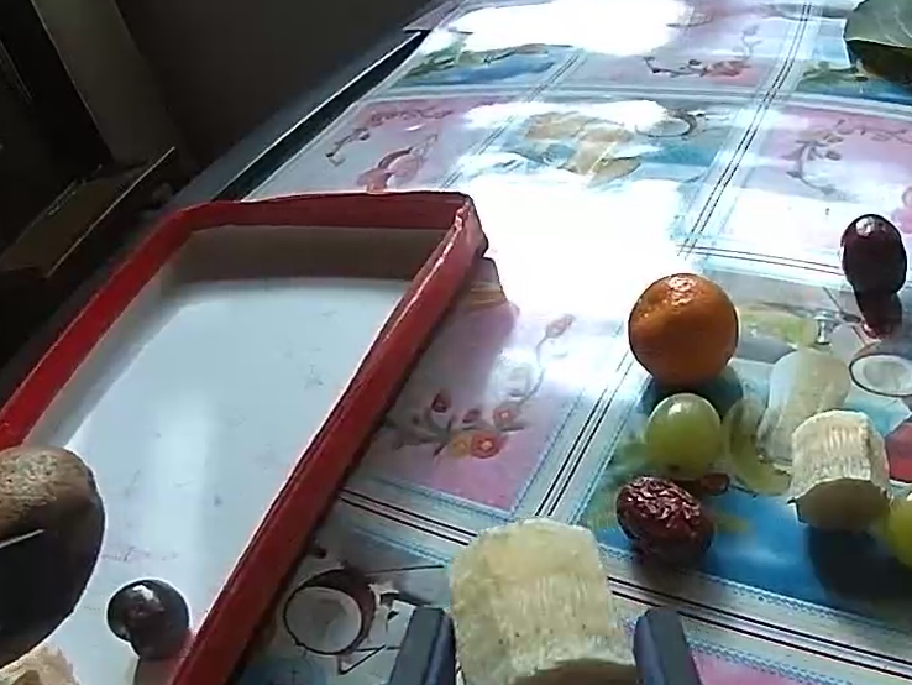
<question>If the pale banana chunk were put where the dark plum is and the dark plum where the pale banana chunk is, would the dark plum be moving toward the camera? Answer in JSON.</question>
<answer>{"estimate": "yes"}</answer>
<question>A helper must lay a rope straight from the camera to one object. Which requires the shortest rope, the pale banana chunk or the red date? Answer in JSON.</question>
<answer>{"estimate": "the pale banana chunk"}</answer>
<question>For a viewer looking at a mirror reflection of this photo, which item sits on the left-hand side, the pale banana chunk or the dark plum? Answer in JSON.</question>
<answer>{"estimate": "the pale banana chunk"}</answer>
<question>To swap the dark plum and the red date, which way should someone at the camera slide the red date, right or left? Answer in JSON.</question>
<answer>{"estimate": "left"}</answer>
<question>If a curtain were drawn across the photo starting from the left edge, would the red date be hidden before the centre is? Answer in JSON.</question>
<answer>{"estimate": "no"}</answer>
